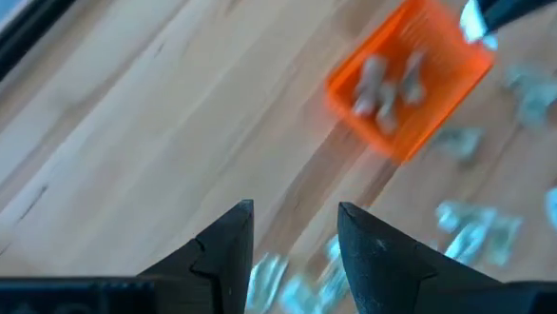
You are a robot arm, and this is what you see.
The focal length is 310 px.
deeper object, the spot at <171, 259> vs the spot at <549, 150>: The spot at <549, 150>.
distance camera to the spot at <38, 186>: 32.2 cm.
closest between the spot at <403, 72> and the spot at <465, 24>: The spot at <465, 24>.
range the spot at <465, 24> to the spot at <38, 186>: 45.3 cm.
the spot at <493, 162> camera range: 37.4 cm.
camera-to-spot at <515, 218> distance: 36.8 cm.
distance the spot at <403, 72> to the spot at <493, 162>: 15.4 cm.
